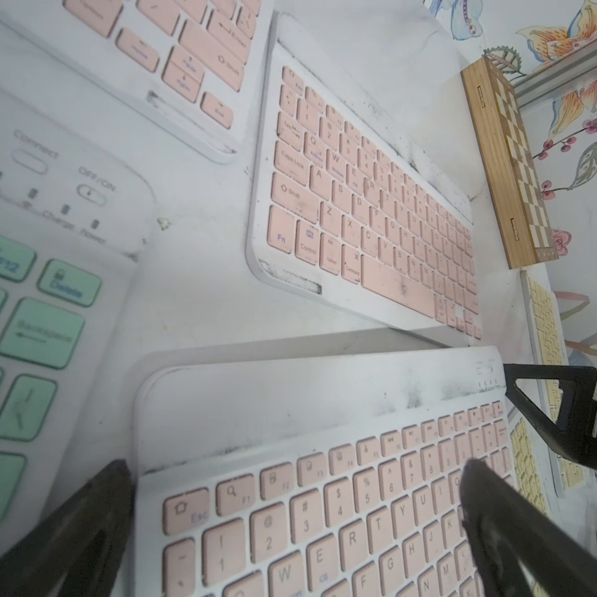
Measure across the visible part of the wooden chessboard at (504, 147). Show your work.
Physical size ≈ 23.8 cm
Opposite edges: (481, 58), (534, 263)
Size in the image = √((534 − 481)² + (263 − 58)²) = 212 px
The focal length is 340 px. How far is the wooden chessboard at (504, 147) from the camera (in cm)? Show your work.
Distance = focal length × physical size ÷ size in the image = 340 × 23.8 ÷ 212 = 38.2 cm
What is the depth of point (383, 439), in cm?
15.5
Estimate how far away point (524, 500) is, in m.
0.076
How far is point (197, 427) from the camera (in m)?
0.106
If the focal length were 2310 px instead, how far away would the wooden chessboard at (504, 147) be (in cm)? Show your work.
Distance = focal length × physical size ÷ size in the image = 2310 × 23.8 ÷ 212 = 259.3 cm
